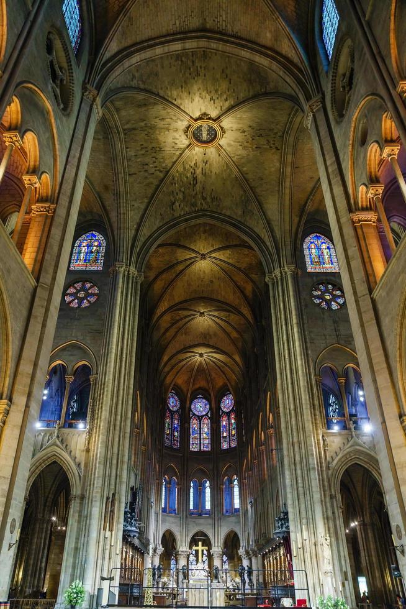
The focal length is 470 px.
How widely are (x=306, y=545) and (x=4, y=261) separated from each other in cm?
1537

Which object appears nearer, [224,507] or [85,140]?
[85,140]

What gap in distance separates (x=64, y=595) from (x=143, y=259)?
50.9 feet

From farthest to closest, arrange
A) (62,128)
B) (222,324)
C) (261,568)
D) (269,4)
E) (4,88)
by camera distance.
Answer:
1. (222,324)
2. (261,568)
3. (269,4)
4. (62,128)
5. (4,88)

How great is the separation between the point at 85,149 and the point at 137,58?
6440 millimetres

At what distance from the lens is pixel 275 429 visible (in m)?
26.3

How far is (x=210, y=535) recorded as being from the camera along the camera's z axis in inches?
1572

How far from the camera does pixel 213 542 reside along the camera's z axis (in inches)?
1556

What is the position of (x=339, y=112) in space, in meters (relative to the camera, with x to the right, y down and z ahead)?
(4.40, -6.18, 15.13)

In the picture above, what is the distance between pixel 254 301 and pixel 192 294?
4.83m

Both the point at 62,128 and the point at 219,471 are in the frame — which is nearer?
the point at 62,128

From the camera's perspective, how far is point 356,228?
1305 centimetres

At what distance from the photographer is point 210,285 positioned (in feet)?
111

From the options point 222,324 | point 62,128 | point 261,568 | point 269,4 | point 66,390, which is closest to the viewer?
point 62,128

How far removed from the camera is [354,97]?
44.3ft

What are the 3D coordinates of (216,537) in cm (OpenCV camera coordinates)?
(118, 1970, 3962)

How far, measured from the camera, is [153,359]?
35812 millimetres

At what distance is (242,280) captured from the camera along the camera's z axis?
32.5 m

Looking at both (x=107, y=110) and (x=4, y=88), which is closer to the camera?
(x=4, y=88)

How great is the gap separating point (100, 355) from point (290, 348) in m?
9.04

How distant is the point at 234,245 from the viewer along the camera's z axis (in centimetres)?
2997

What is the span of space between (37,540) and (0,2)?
78.1 feet

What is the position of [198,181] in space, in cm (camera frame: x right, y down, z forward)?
(-23, -696, 2647)
